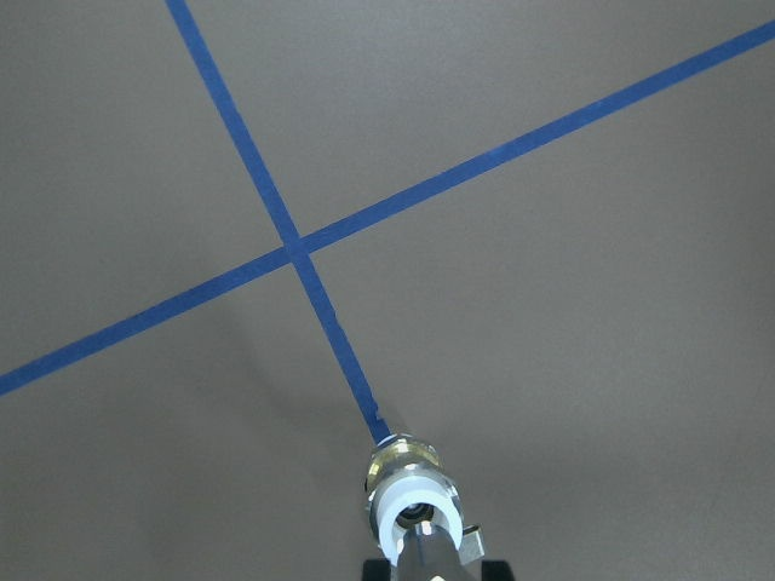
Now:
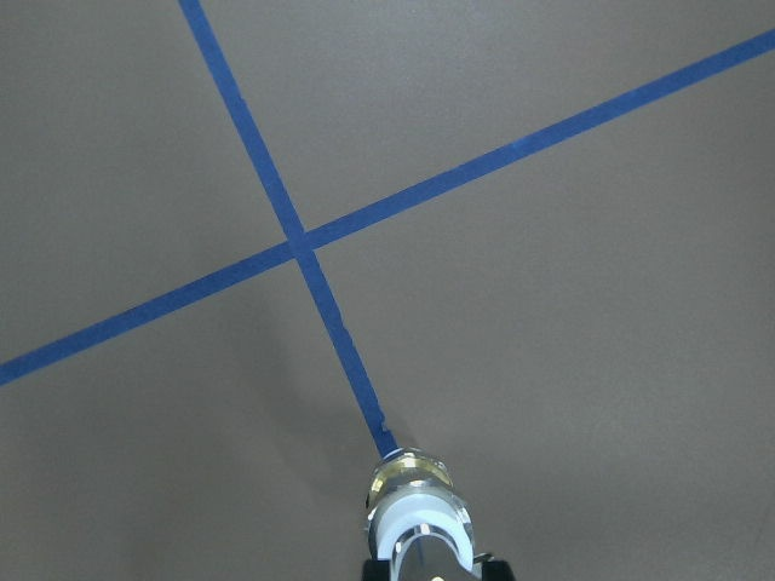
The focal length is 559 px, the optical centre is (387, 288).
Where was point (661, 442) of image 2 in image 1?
[628, 421]
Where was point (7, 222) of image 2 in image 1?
[16, 233]
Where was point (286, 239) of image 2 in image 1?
[283, 244]
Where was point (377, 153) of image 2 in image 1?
[365, 162]
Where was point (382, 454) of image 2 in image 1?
[376, 441]
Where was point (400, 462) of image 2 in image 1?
[394, 448]
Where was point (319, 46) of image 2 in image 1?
[308, 62]
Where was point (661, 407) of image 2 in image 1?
[628, 389]
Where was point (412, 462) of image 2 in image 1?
[405, 448]
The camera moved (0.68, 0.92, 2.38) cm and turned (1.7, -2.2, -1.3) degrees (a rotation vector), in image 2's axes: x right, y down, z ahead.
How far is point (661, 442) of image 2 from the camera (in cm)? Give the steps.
In image 1: (628, 421)
Lens distortion: small
Corrected for the turn = (628, 421) rotated by (-1.7, 2.2, 1.3) degrees = (653, 447)
Parallax in x = 653 - 661 = -8 px, too small to triangulate
Depth ~ 28.8 cm
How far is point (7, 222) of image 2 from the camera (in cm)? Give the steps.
In image 1: (16, 233)
Lens distortion: small
Corrected for the turn = (16, 233) rotated by (-1.7, 2.2, 1.3) degrees = (48, 243)
Parallax in x = 48 - 7 = 41 px
Pixels from centre = 48 - 387 = -339 px
Depth = (focal length * move right - pixels from centre * move ahead) / parallax = (559 * 0.68 - (-339) * 2.38) / 41 = (380.12 - (-806.82)) / 41 = 1186.94 / 41 = 28.9 cm
